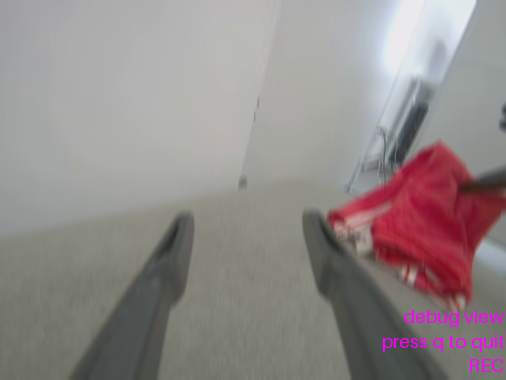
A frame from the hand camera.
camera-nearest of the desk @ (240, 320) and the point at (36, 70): the desk @ (240, 320)
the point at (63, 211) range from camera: 16.5 inches
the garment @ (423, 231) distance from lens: 14.1 inches
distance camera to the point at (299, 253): 11.9 inches
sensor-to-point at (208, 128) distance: 21.6 inches
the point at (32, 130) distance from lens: 13.5 inches
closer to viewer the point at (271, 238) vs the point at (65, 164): the point at (271, 238)
